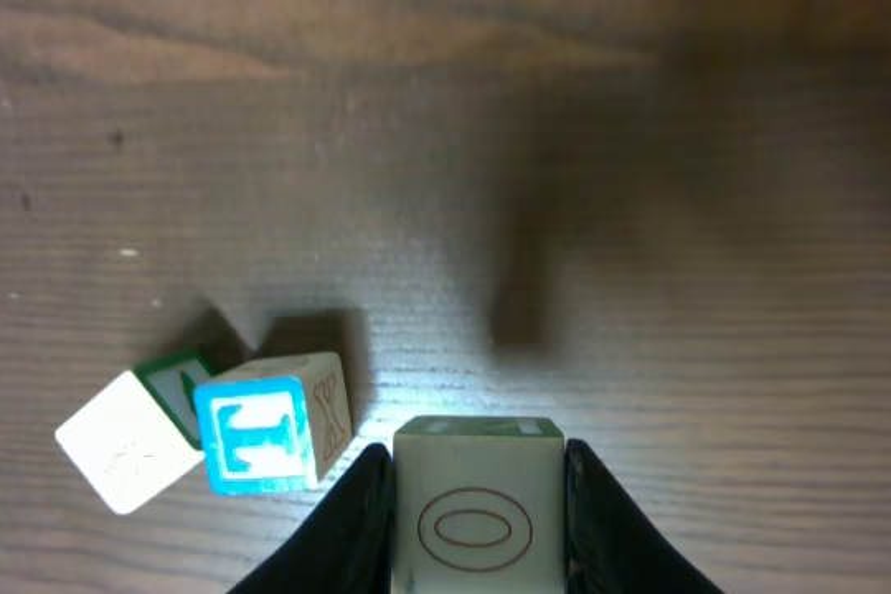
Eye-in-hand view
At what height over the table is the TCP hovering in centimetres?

6.6 cm.

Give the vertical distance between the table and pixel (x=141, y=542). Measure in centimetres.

0.0 cm.

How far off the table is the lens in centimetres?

15.7 cm.

